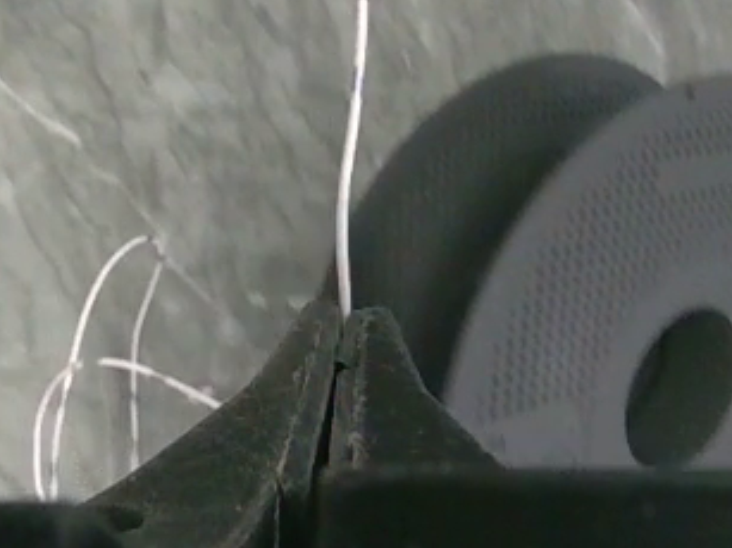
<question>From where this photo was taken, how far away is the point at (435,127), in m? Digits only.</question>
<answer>0.316</answer>
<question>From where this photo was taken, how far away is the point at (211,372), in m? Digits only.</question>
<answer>0.303</answer>
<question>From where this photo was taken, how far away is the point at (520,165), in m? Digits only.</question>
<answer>0.281</answer>
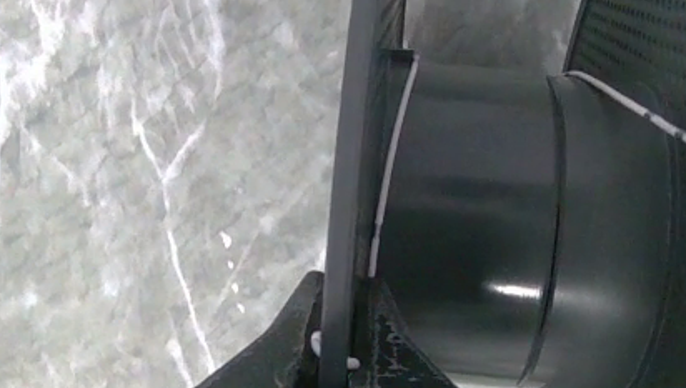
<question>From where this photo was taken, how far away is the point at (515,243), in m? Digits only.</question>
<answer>0.150</answer>
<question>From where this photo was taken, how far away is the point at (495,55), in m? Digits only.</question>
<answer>0.273</answer>
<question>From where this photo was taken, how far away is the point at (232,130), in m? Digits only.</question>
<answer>0.291</answer>
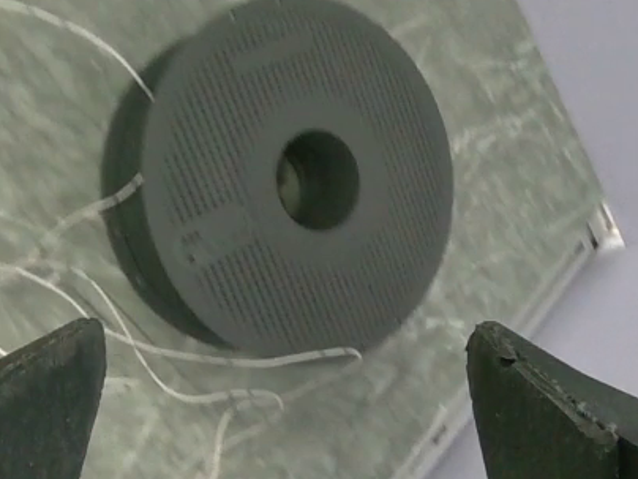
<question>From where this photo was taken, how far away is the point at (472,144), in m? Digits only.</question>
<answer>0.537</answer>
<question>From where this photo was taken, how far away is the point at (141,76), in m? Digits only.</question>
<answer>0.383</answer>
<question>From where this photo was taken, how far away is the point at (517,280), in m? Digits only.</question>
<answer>0.567</answer>
